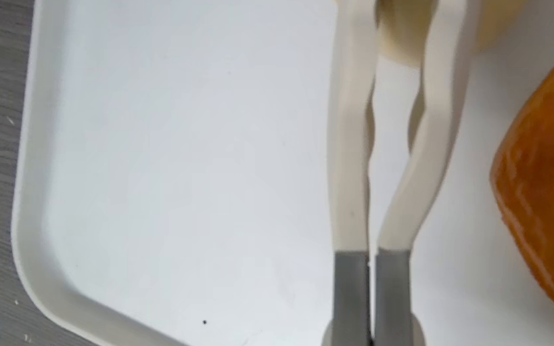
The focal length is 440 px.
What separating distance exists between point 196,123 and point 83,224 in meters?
0.074

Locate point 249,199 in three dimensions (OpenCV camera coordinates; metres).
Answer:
(-0.009, 0.011, 0.182)

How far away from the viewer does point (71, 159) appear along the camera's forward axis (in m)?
0.228

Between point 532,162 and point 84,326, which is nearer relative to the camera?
point 532,162

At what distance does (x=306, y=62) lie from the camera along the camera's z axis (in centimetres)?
17.3

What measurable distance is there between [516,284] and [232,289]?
11.1 centimetres

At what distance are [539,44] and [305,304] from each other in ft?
0.387

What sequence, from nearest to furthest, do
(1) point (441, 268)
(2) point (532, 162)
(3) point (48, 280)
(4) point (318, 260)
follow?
(2) point (532, 162), (1) point (441, 268), (4) point (318, 260), (3) point (48, 280)

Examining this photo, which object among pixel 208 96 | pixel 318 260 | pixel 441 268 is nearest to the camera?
pixel 441 268

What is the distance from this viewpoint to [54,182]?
0.232 m

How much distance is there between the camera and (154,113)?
20.6 centimetres

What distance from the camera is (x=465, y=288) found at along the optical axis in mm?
139

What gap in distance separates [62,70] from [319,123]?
0.124m

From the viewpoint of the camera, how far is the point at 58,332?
23.6 centimetres

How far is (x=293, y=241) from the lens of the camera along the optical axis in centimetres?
17.2

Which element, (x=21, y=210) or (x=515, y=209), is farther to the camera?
(x=21, y=210)

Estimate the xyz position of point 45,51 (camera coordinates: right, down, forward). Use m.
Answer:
(-0.094, -0.045, 0.227)

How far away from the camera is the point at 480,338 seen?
0.444ft

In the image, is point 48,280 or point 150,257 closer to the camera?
point 150,257

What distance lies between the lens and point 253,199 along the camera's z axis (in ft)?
0.595

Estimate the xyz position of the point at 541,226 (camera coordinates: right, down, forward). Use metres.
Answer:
(0.072, 0.013, 0.109)

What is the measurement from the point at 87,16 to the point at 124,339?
0.131 metres
